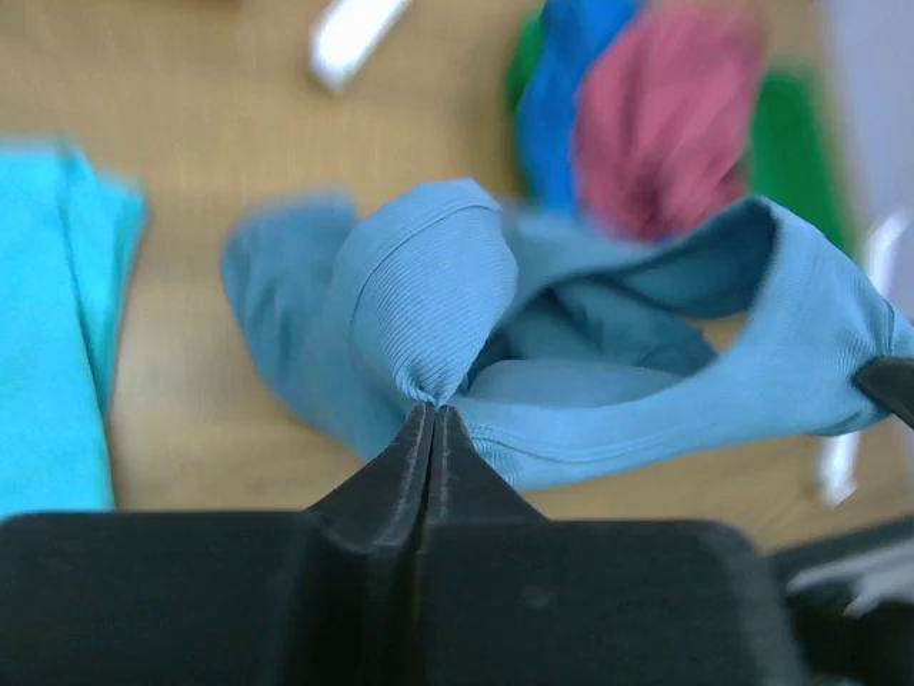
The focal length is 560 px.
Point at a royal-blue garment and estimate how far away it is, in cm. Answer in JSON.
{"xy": [540, 325], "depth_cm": 28.3}
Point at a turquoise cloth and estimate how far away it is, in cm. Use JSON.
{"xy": [72, 222], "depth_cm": 31.7}
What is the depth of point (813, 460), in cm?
60.1
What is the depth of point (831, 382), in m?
0.226
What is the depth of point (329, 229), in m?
0.387
